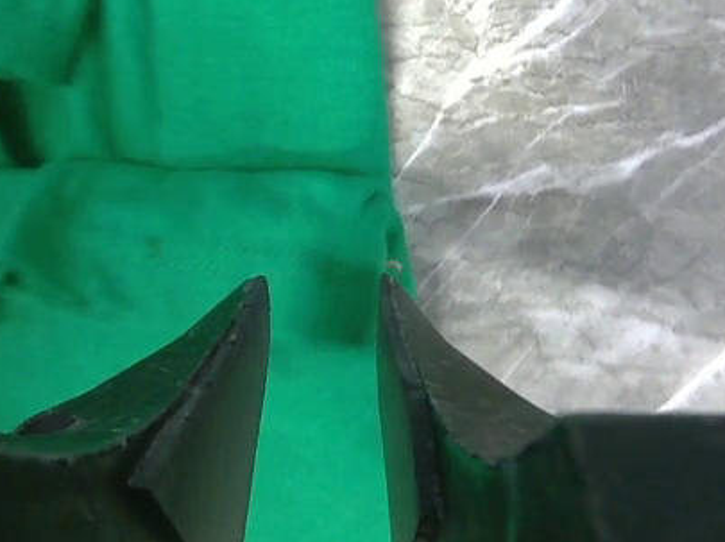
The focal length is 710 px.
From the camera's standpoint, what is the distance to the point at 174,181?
0.594 feet

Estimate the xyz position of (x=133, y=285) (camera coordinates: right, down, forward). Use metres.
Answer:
(-0.058, 0.003, 0.176)

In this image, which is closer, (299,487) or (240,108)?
(240,108)

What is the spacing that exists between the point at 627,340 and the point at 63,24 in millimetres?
176

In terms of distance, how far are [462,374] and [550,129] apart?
108mm

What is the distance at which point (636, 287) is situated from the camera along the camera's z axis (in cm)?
19.9

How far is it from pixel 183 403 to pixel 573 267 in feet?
0.460

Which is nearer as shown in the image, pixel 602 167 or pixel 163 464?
pixel 163 464

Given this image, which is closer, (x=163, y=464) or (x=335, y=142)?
(x=163, y=464)

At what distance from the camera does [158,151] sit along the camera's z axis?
18.9 cm

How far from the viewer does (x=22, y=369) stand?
22.0 cm

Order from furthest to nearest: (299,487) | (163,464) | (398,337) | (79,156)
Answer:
(299,487)
(79,156)
(398,337)
(163,464)

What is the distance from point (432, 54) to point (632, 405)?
120 millimetres

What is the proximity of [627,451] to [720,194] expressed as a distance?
174mm

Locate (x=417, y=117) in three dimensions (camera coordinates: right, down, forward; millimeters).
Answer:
(15, -42, 187)

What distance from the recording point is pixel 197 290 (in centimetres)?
17.6

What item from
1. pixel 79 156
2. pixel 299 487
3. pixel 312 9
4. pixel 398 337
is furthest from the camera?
pixel 299 487

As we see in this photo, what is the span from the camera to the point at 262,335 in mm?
147

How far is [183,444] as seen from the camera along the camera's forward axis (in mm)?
82

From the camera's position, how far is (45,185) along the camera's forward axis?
18.0 cm

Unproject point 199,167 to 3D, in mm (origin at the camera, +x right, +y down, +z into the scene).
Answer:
(-44, -28, 189)

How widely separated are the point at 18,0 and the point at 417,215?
0.117m

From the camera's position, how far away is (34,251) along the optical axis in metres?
0.171
